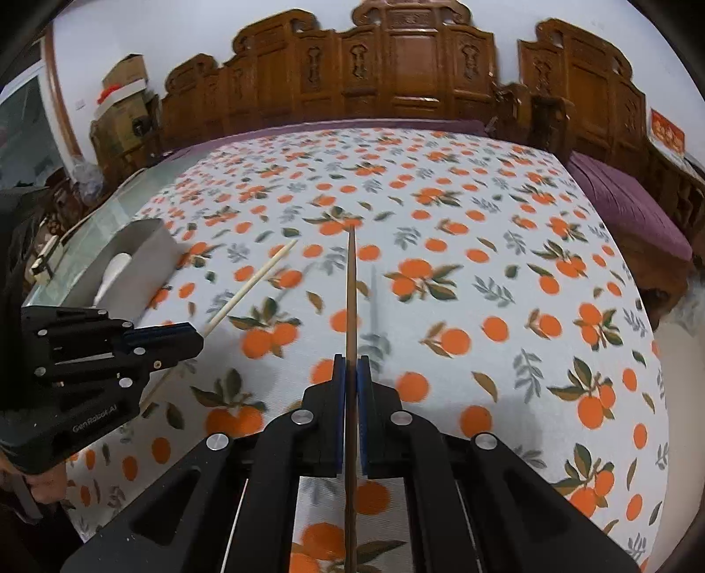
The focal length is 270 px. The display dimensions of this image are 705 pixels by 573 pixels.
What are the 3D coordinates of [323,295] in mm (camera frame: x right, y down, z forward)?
(-21, -2, 213)

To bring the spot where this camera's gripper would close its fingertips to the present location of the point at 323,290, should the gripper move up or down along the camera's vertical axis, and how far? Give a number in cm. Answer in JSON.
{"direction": "up", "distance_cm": 4.2}

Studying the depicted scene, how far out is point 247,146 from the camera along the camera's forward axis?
0.567 m

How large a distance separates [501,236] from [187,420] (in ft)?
1.041

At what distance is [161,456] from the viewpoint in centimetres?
13.4

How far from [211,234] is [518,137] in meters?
0.648

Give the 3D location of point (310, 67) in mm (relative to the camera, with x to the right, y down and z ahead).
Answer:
(-190, -1090, 934)

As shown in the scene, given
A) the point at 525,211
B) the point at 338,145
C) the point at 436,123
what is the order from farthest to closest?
the point at 436,123 → the point at 338,145 → the point at 525,211

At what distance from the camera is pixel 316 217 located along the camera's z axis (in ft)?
0.954

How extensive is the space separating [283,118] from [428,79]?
73.2 centimetres

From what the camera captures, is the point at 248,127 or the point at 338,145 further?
the point at 248,127

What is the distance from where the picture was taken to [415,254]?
23.1 cm

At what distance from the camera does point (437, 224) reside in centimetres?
25.8

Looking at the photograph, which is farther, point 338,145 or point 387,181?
point 338,145

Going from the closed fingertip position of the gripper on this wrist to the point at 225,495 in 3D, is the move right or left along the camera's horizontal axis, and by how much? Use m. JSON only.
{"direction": "left", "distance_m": 0.034}

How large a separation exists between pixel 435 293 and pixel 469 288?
0.097ft

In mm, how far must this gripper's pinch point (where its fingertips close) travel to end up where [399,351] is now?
55

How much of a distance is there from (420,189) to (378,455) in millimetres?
309

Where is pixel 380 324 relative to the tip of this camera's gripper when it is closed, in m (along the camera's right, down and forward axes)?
(0.020, -0.018, 0.060)

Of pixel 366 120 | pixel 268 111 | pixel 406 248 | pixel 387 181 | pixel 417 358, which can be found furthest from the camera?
pixel 268 111

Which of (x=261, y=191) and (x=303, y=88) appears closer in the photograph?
(x=261, y=191)

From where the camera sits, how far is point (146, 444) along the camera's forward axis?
139mm

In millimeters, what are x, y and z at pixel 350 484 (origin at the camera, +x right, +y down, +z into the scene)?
(0, 82, 98)

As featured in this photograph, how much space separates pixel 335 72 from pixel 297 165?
0.962 m

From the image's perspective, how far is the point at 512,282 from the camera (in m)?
0.198

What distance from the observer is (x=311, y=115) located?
3.546ft

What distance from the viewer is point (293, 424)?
0.247 ft
